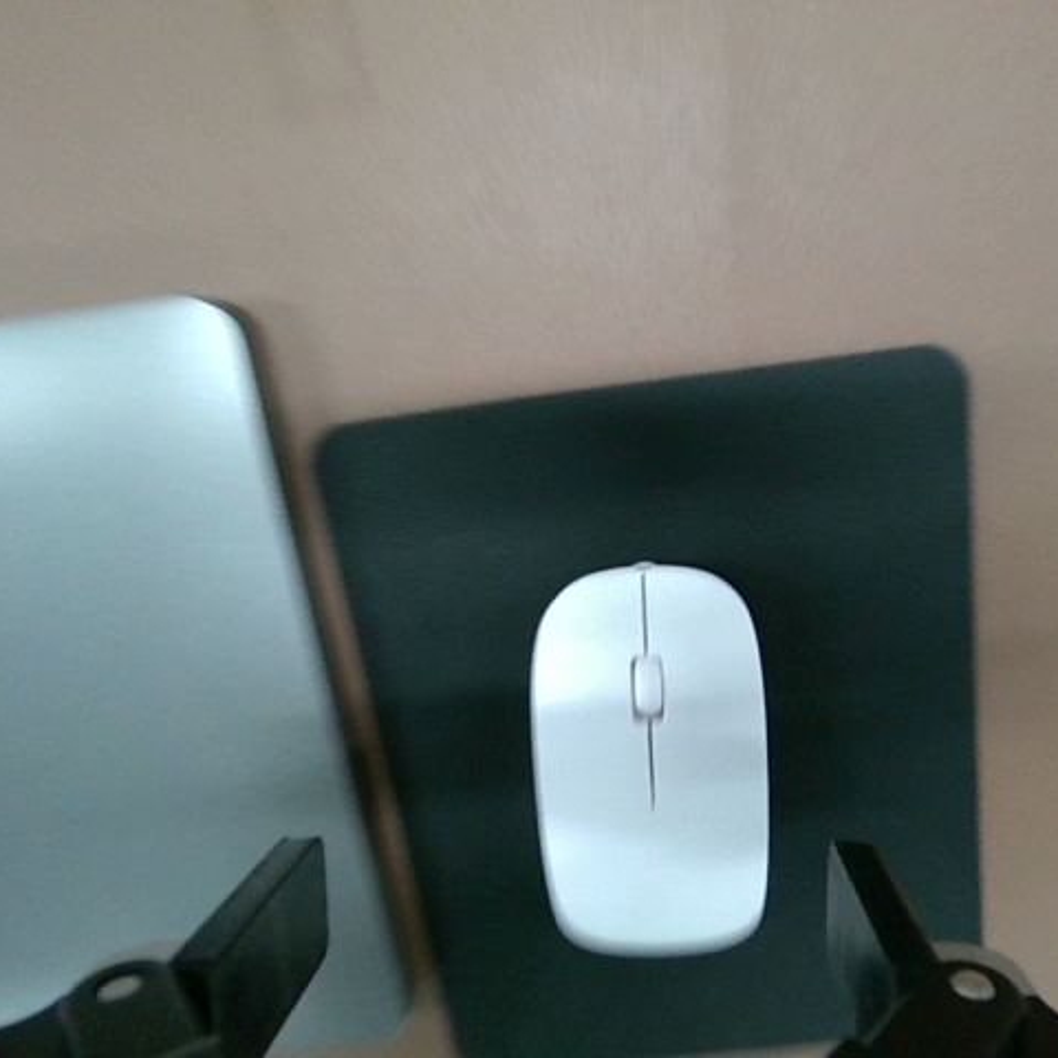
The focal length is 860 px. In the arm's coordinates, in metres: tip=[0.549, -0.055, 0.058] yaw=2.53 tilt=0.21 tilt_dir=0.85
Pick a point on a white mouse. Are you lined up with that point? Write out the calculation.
White mouse: at (649, 666)
Where the gripper would land: (596, 717)
Gap right in the picture ~ 0.013 m
Gap up in the picture ~ 0.013 m
Picture right, in the arm's axes = (cos(yaw), sin(yaw)) = (cos(2.53), sin(2.53)) = (-0.819, 0.574)
Picture up, in the arm's axes = (-sin(yaw), cos(yaw)) = (-0.574, -0.819)
Move = gap right * picture right + gap up * picture up = 0.013 * (-0.819, 0.574) + 0.013 * (-0.574, -0.819) = (-0.018, -0.003) m
New position = tip + move = (0.549, -0.055) + (-0.018, -0.003) = (0.531, -0.058) m
Distance to move = sqrt((-0.018)**2 + (-0.003)**2) = 0.018 m
Lined up (within 0.02 m)? 0.018 < 0.02, so yes
